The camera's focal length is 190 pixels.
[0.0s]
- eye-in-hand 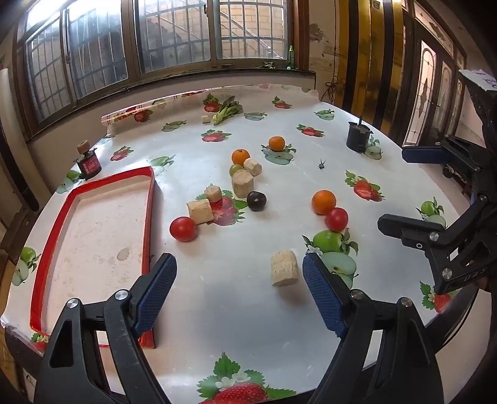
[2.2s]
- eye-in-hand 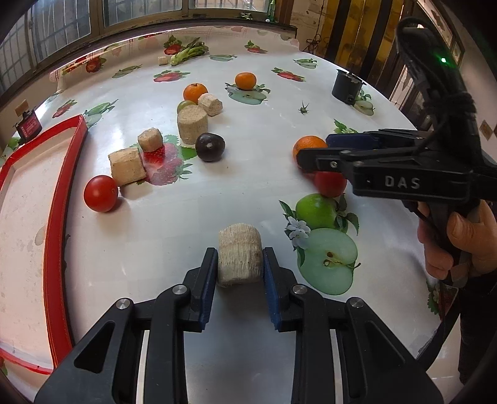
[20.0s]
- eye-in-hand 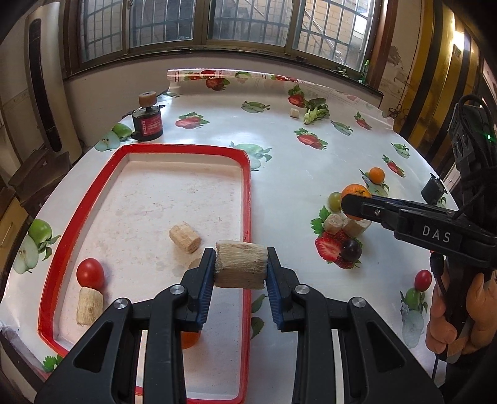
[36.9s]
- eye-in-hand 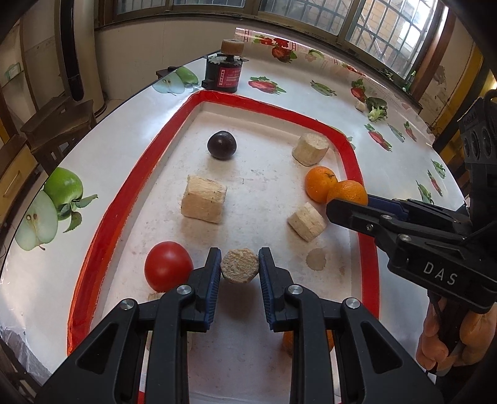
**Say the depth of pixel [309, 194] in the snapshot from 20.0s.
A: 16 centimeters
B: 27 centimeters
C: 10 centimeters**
B

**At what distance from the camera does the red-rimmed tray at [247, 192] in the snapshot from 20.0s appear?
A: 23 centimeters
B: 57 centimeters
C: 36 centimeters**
A

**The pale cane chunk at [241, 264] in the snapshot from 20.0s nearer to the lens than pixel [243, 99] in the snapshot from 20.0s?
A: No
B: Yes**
B

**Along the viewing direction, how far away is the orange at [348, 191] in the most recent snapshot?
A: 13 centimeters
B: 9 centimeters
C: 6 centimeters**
A

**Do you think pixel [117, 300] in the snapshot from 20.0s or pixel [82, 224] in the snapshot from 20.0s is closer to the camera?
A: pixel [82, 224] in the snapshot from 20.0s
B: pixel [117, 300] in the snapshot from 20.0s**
B

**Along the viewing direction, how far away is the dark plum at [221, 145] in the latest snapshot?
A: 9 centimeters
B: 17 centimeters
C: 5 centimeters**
B

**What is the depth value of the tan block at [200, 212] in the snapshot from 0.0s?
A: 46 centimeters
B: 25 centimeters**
B

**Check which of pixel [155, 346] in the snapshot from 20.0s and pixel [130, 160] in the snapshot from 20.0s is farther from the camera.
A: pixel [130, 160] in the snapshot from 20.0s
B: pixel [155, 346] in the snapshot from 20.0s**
A

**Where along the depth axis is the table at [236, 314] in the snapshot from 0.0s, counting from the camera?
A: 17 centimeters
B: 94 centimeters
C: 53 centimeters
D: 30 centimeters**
A

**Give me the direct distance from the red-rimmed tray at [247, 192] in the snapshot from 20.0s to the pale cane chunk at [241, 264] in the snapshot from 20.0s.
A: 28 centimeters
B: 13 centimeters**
B

